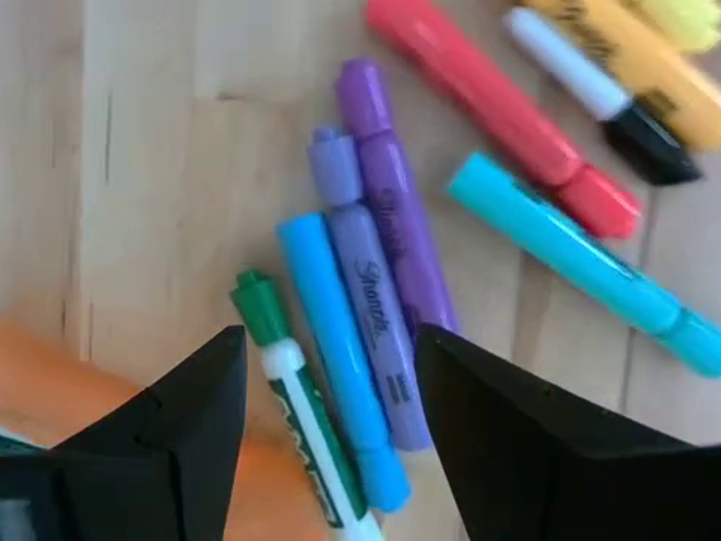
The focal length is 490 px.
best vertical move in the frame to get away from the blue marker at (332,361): up
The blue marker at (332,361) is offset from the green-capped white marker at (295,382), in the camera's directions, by 14 millimeters right, 8 millimeters up and 2 millimeters back.
